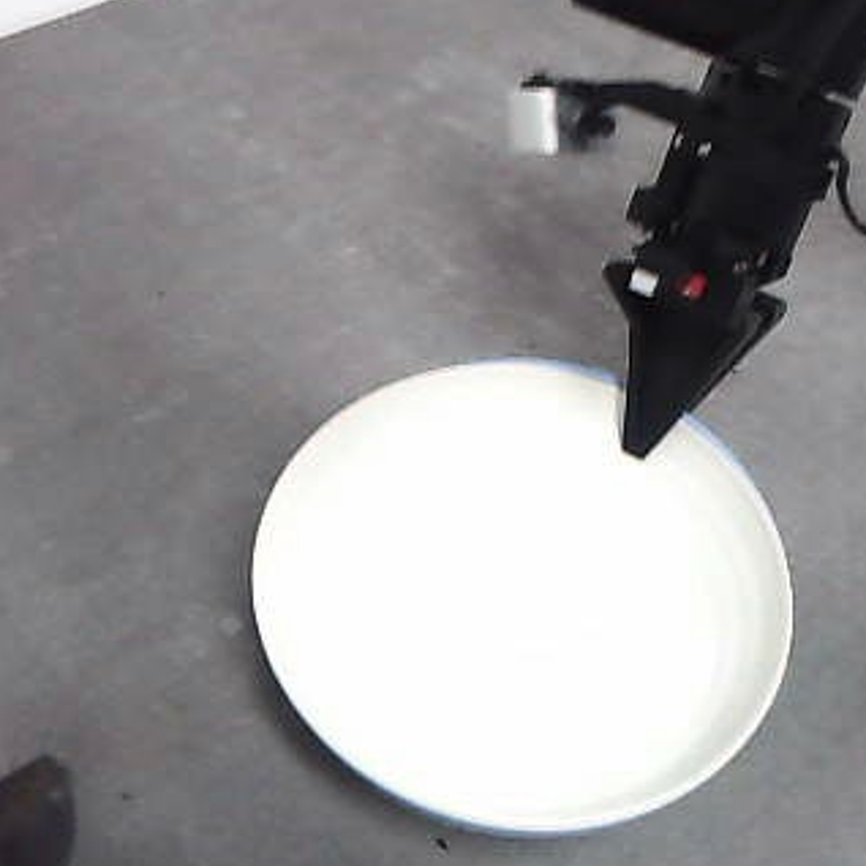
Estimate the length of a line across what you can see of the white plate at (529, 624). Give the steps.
True size ≈ 21.7 cm
Opposite edges: (285, 474), (757, 717)
Size in pixels = √((757 − 285)² + (717 − 474)²) = 531 px
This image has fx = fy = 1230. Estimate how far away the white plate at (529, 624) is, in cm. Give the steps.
Distance from the camera = focal length × true size ÷ size in pixels = 1230 × 21.7 ÷ 531 = 50.3 cm
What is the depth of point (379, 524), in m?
0.522
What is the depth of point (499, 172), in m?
0.747
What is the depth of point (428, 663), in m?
0.495
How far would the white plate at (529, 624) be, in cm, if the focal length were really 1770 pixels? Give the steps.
Distance from the camera = focal length × true size ÷ size in pixels = 1770 × 21.7 ÷ 531 = 72.3 cm
